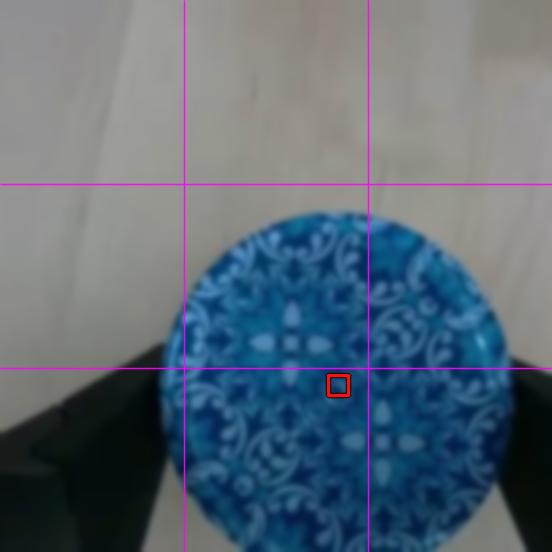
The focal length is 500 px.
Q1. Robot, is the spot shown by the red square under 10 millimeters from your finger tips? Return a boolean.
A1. False

